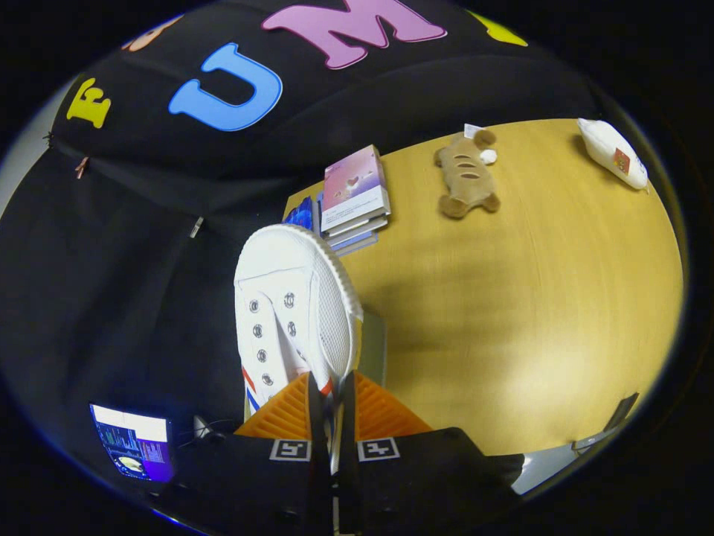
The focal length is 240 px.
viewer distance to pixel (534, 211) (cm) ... 35.5
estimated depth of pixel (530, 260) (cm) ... 33.7
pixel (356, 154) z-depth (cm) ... 59.3
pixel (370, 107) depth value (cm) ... 54.7
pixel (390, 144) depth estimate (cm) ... 68.5
